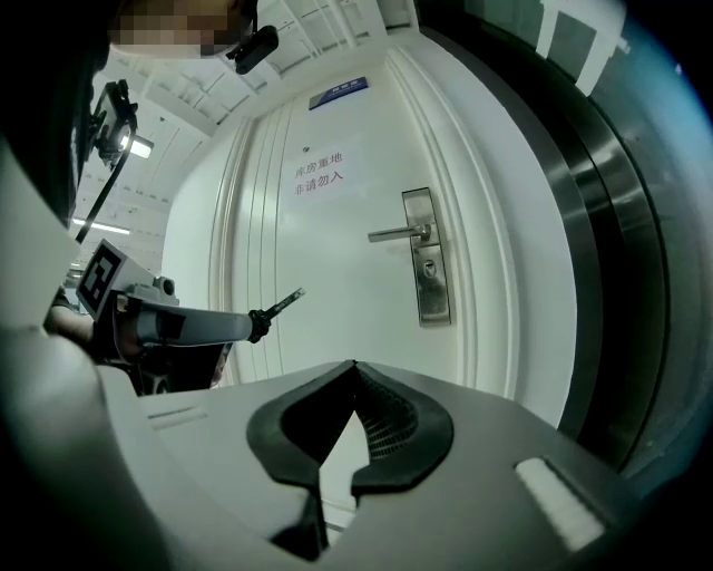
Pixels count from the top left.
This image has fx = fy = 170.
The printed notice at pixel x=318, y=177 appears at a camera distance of 49.1 centimetres.
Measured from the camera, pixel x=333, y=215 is 45.9 centimetres away.
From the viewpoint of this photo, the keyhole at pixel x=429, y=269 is 35.3 centimetres away.
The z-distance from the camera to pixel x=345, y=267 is 43.3 centimetres.
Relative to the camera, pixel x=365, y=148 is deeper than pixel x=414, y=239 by 7.0 centimetres.
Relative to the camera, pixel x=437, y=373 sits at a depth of 33.4 centimetres.
